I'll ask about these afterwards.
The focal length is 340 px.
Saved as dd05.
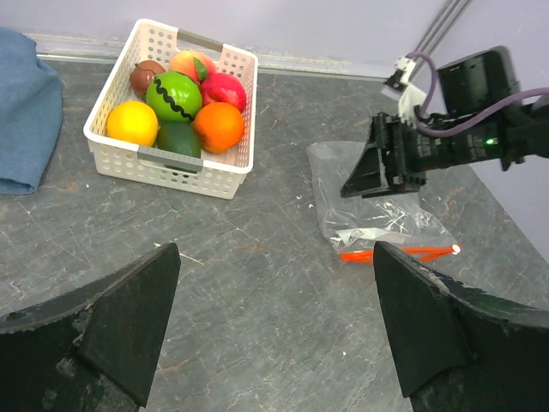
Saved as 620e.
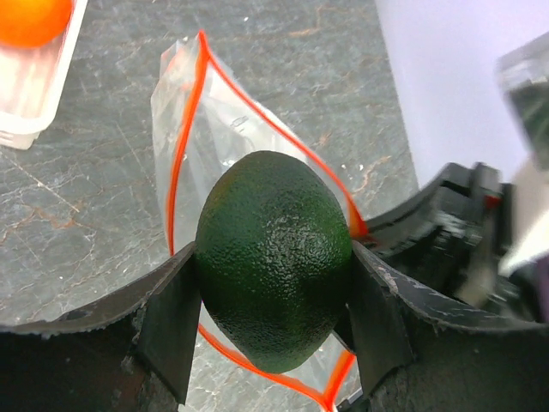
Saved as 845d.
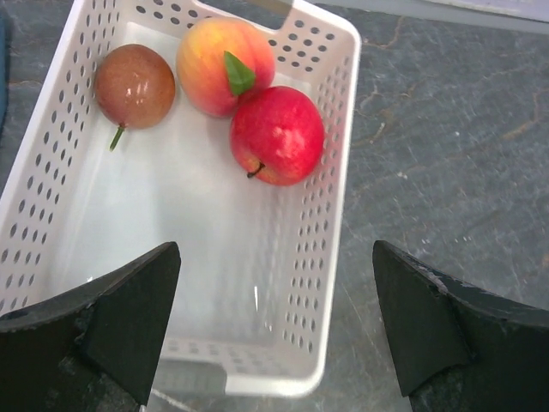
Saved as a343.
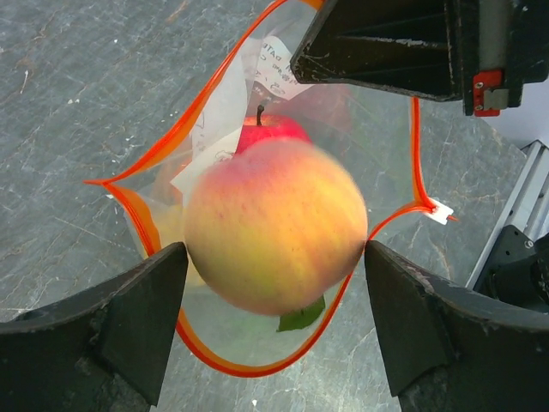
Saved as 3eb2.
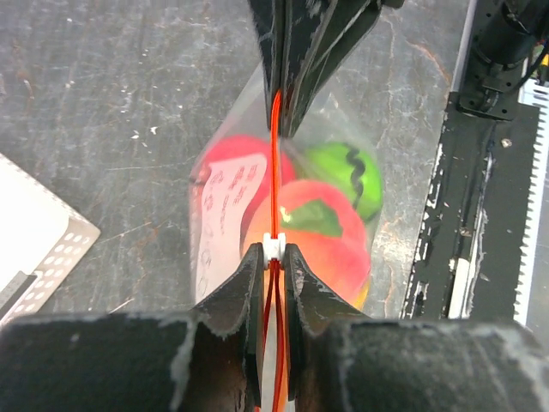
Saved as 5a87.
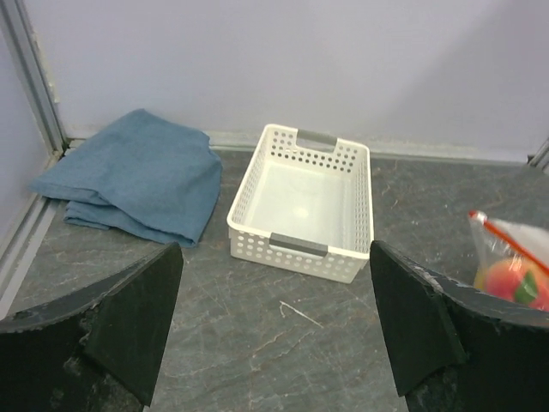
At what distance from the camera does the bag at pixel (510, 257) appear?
It's roughly 42.5 centimeters from the lens.
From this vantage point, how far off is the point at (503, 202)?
Approximately 73.6 centimeters.
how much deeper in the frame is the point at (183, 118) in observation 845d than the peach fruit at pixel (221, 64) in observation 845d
Around 5.7 centimeters, I think.
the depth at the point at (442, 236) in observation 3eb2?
38.2 centimeters from the camera.
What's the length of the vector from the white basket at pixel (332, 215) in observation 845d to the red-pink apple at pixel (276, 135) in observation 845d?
About 7.3 centimeters, straight-line.
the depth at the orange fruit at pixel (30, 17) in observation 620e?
Its depth is about 23.5 centimeters.
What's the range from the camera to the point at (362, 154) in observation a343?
The point at (362, 154) in observation a343 sits about 45.9 centimeters away.
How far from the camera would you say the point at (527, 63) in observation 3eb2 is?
That's 42.8 centimeters.
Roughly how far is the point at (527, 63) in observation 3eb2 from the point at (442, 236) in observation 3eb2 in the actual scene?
My estimate is 26.1 centimeters.
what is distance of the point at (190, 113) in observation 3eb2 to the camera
43.3 centimeters.
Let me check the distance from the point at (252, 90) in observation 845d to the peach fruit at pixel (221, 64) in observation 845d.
My estimate is 3.5 centimeters.
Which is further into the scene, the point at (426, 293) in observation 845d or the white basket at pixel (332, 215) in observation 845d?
The white basket at pixel (332, 215) in observation 845d is the farther one.
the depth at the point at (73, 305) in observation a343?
Roughly 8.1 centimeters.
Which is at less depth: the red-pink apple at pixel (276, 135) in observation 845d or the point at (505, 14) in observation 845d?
The red-pink apple at pixel (276, 135) in observation 845d, by the look of it.
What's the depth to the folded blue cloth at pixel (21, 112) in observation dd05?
The depth is 43.8 centimeters.
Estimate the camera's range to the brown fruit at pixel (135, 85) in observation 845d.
The brown fruit at pixel (135, 85) in observation 845d sits about 25.0 centimeters away.
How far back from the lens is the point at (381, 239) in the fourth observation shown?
Close to 41.2 centimeters.
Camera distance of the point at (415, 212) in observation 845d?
That's 37.3 centimeters.
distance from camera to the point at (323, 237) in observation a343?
I'd estimate 12.9 centimeters.
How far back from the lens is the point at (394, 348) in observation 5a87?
11.6 centimeters.
